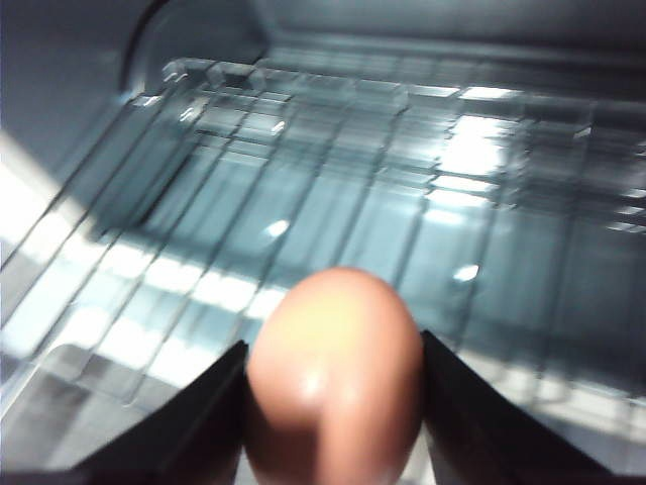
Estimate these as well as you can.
what is distance of the rack at pixel x=333, y=172 to the camera
Answer:
25.8 centimetres.
For this image, is the point at x=392, y=181 less than 30 centimetres away from the camera? True or false?
Answer:
True.
Depth comparison between the point at x=57, y=17 and the egg: which is farther?
Answer:
The point at x=57, y=17.
How far is it from the point at x=329, y=241 over to the point at x=223, y=185?
Answer:
8.0 centimetres.
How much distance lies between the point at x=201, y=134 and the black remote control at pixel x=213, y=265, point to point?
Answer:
I can't tell, because I don't see any black remote control.
